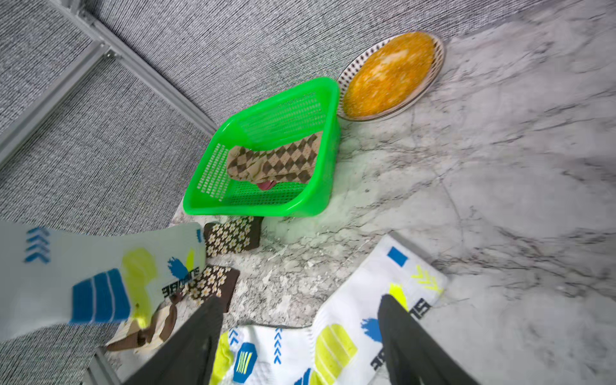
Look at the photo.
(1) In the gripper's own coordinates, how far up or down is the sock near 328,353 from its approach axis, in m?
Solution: Move the gripper 0.207m down.
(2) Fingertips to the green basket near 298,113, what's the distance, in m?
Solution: Distance is 0.436m.
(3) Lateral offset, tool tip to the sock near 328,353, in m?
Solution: Around 0.035m right.
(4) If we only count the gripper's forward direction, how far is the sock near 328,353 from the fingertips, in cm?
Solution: 9.2cm from the fingertips.
